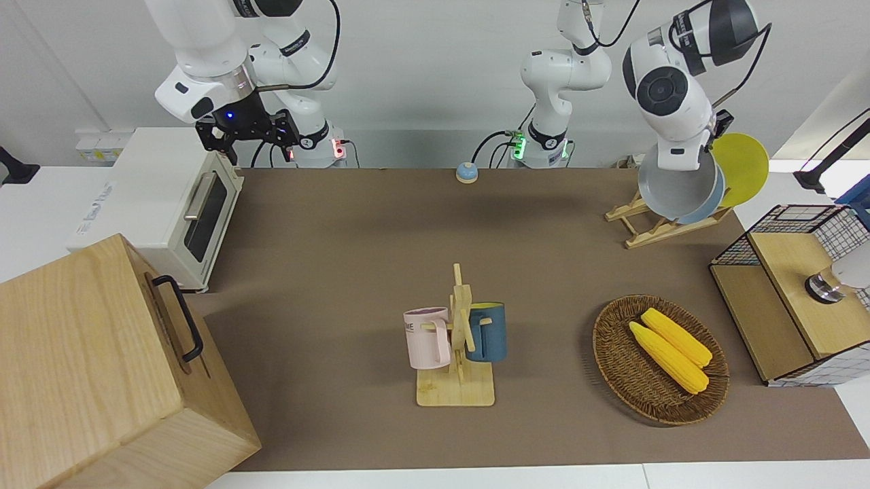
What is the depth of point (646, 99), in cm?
63.8
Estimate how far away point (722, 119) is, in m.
0.79
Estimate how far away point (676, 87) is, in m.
0.61
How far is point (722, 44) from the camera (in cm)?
61.5
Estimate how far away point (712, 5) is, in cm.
61.4
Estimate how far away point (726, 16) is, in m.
0.60
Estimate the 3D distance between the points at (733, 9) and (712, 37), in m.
0.04
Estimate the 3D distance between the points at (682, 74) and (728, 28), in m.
0.09
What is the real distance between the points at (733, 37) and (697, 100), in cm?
9.3
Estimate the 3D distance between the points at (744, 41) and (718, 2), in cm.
6.9
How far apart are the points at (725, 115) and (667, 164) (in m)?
0.17
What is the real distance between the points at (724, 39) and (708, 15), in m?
0.04
